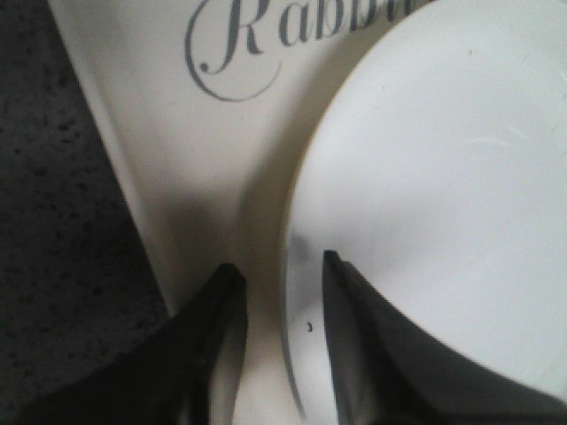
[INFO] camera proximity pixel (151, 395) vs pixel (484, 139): Pixel (151, 395).
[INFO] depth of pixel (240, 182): 5.1 in.
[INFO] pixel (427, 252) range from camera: 6.2 in.
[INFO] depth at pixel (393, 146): 5.8 in.
